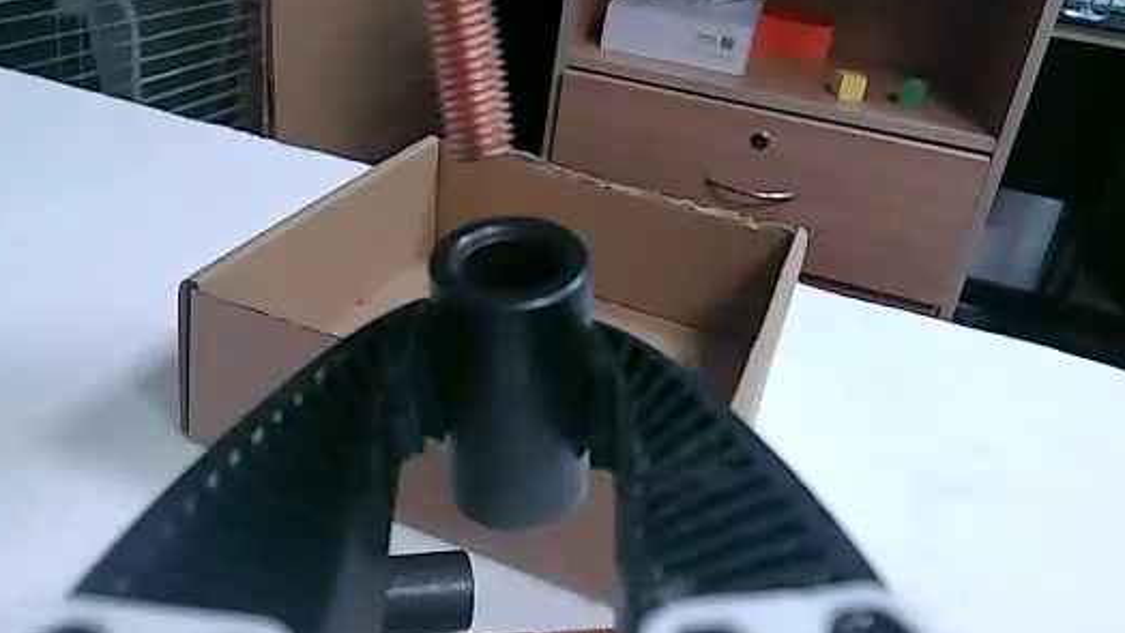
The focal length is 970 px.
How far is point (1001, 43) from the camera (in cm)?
114.4
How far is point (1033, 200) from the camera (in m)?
1.811
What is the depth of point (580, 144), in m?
1.228
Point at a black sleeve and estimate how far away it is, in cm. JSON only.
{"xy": [516, 335], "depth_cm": 11.8}
